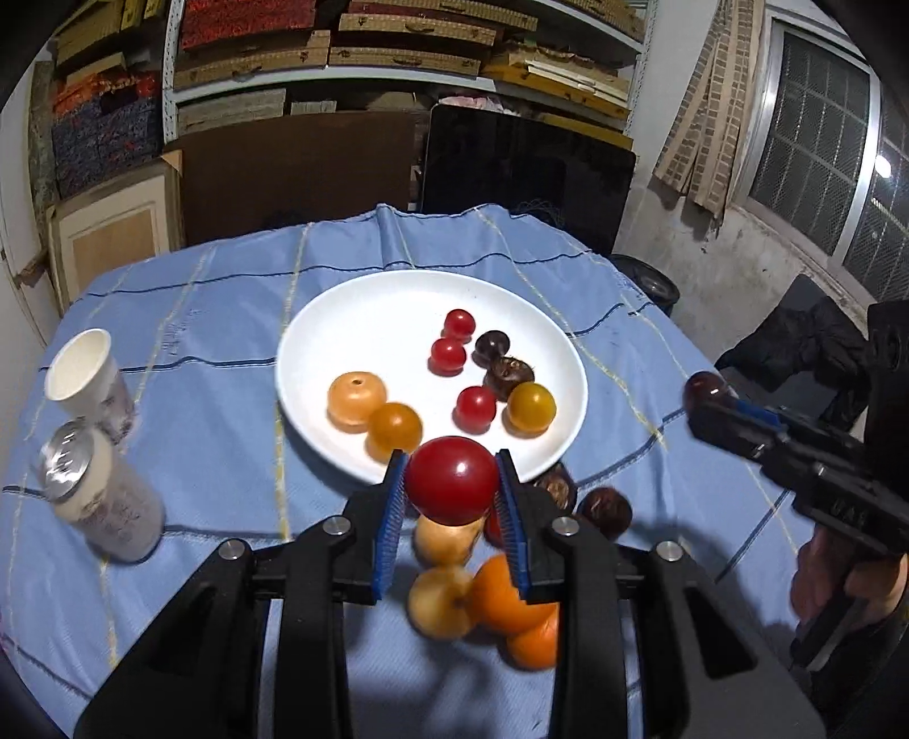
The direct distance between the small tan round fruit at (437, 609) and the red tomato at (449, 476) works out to ten centimetres.
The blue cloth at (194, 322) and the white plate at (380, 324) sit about twenty-two centimetres from each other.
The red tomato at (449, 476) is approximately three centimetres in width.
